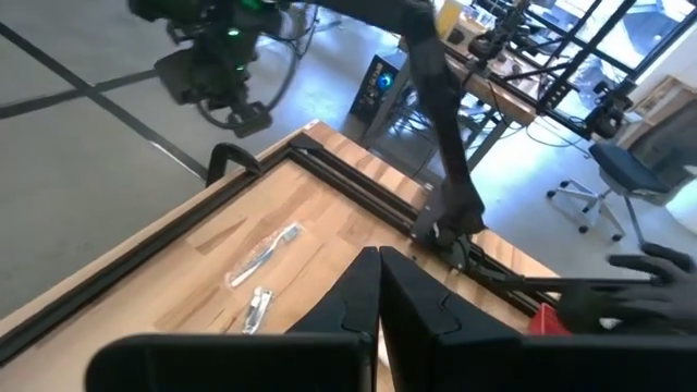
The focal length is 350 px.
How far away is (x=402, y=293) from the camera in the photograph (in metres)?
0.076

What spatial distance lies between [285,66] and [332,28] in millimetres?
1340

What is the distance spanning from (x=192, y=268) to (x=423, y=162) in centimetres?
224.5

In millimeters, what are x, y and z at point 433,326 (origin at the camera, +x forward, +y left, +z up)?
(61, -14, -22)

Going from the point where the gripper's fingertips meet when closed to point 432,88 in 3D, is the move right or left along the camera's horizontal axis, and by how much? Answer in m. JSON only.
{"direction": "right", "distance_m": 0.095}

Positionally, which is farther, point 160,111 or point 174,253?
point 160,111

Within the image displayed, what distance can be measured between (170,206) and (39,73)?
3.672 feet

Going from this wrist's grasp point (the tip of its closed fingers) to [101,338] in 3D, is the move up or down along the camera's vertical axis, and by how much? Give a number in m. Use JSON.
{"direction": "down", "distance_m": 0.141}

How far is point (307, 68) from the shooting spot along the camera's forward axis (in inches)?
121.59

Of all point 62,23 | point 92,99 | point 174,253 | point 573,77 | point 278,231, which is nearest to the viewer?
point 174,253

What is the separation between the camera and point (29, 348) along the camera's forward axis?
37.2 cm

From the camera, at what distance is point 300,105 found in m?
2.610

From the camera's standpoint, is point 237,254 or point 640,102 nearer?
point 237,254

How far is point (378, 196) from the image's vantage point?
76.0cm

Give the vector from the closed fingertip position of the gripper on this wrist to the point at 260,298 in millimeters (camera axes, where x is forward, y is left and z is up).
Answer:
(400, 140, -125)

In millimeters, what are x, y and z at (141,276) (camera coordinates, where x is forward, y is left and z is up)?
(469, 281, -102)

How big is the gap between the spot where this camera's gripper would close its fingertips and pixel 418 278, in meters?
0.029

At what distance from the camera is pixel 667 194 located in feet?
8.585

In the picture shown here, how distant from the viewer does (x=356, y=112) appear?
273.6 centimetres

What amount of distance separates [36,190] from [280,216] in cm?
137.1

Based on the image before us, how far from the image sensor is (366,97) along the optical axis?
2627 mm

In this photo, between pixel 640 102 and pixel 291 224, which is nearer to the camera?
pixel 291 224

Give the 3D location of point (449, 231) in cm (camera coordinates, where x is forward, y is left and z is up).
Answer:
(69.6, -19.4, -6.3)

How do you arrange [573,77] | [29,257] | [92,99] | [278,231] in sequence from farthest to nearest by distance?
[92,99]
[573,77]
[29,257]
[278,231]

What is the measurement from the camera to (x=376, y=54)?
2.484 metres

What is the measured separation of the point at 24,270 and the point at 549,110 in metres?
2.278

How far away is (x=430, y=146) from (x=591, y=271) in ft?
4.814
